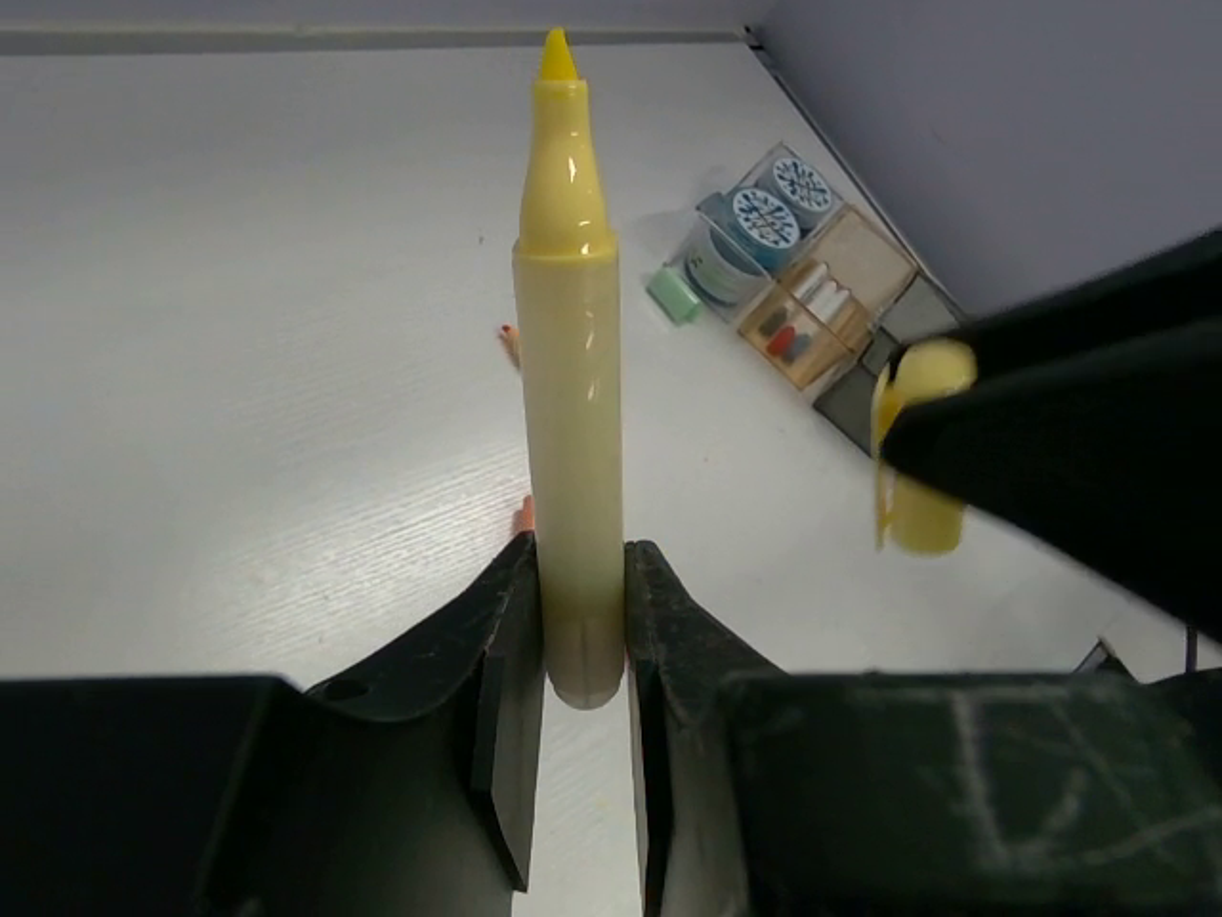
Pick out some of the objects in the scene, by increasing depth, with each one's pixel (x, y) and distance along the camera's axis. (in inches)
orange marker: [510, 335]; 19.8 in
clear plastic organizer: [779, 255]; 22.1 in
round container: [760, 224]; 22.2 in
green eraser: [669, 289]; 22.7 in
round container: [722, 281]; 23.0 in
round container: [791, 180]; 23.9 in

